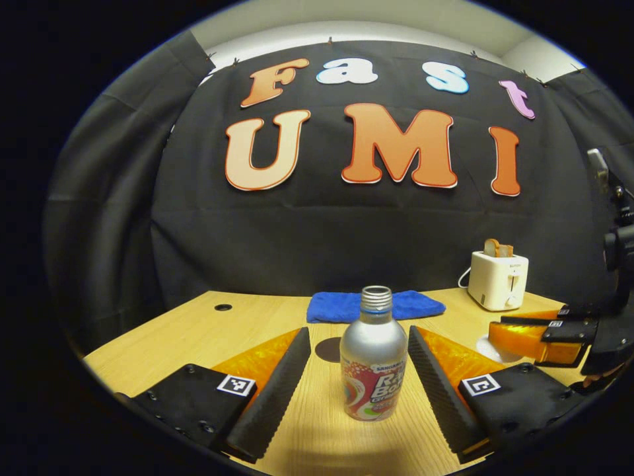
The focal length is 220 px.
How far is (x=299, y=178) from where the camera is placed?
59.5 centimetres

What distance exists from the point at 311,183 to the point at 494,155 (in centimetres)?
64.8

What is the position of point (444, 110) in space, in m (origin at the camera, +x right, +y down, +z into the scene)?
(0.407, -0.509, 0.496)

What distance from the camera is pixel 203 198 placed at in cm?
64.3

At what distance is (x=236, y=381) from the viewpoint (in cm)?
6.9

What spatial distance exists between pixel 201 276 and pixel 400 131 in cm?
86.2

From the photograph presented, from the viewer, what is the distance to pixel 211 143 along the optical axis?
658mm

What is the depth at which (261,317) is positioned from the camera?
0.470 metres

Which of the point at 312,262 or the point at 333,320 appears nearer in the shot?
the point at 333,320

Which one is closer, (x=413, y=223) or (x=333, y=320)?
(x=333, y=320)

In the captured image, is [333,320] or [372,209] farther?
[372,209]

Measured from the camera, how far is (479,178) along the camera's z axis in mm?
502

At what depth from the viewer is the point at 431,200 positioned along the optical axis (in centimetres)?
55.3

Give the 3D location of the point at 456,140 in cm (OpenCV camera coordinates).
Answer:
(42.6, -36.4, 49.7)

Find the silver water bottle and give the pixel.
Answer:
[372,357]

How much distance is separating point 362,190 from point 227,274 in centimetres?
52.5

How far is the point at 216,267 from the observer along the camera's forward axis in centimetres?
66.4

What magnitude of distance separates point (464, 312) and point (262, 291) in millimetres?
602
